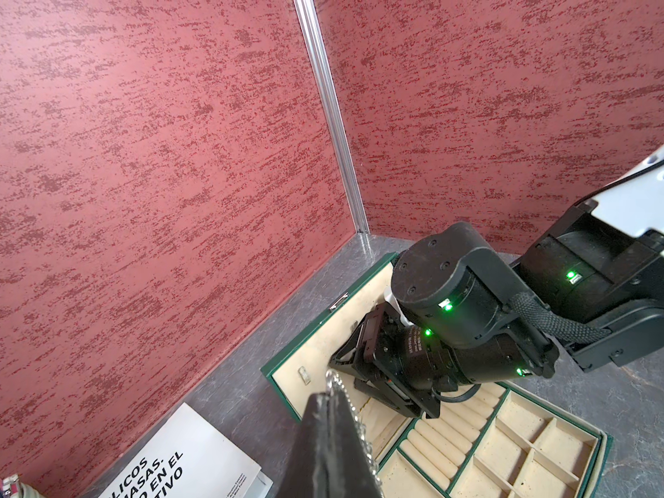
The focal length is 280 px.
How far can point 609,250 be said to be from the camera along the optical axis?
17.4 centimetres

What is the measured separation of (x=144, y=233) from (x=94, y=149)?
0.147 metres

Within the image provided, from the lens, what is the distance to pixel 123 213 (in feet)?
1.603

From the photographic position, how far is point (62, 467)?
47.0 centimetres

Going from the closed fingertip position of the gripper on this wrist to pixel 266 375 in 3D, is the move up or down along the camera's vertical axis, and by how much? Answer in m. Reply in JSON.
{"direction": "down", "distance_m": 0.079}

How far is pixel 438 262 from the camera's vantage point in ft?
0.590

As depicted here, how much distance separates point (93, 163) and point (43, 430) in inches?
16.33

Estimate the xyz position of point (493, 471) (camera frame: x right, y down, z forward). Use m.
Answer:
(0.172, 0.222, 0.303)

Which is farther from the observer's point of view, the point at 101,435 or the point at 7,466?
the point at 101,435

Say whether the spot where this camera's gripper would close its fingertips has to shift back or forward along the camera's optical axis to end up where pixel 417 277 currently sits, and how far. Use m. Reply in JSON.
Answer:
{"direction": "forward", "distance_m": 0.092}

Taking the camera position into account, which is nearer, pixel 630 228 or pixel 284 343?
pixel 630 228

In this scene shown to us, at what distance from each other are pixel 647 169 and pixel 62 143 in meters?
0.663

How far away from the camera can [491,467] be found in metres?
0.306

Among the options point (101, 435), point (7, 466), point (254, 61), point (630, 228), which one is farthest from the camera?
point (254, 61)

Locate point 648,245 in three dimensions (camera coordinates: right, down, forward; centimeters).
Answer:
(17.4, -0.2, 15.7)

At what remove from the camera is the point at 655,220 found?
16.1 centimetres

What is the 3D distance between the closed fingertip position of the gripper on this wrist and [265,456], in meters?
0.435

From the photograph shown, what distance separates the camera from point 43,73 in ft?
1.291

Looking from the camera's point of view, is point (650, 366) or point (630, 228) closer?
point (630, 228)

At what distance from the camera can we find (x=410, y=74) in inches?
25.57

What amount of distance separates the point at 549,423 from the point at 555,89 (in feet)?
1.694

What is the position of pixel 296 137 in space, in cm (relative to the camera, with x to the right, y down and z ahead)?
(-9.6, -28.3, 75.2)

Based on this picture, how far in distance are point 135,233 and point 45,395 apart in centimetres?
27.6

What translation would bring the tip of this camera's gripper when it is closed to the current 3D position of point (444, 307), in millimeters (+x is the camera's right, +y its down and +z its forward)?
(69, -17, 76)

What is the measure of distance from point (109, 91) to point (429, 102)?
630mm

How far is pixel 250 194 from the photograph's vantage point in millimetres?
670

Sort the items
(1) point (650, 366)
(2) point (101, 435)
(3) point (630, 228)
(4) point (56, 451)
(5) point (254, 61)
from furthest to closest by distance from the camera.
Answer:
(5) point (254, 61) → (2) point (101, 435) → (4) point (56, 451) → (1) point (650, 366) → (3) point (630, 228)
